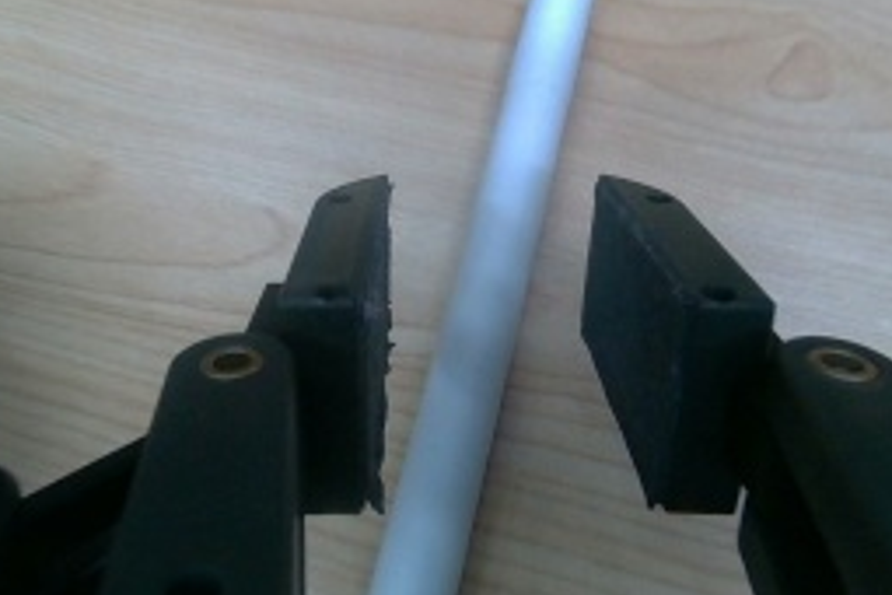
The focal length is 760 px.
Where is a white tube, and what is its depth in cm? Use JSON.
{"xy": [425, 551], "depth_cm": 11.6}
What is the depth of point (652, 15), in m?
0.158
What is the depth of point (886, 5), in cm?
15.4
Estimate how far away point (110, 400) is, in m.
0.136
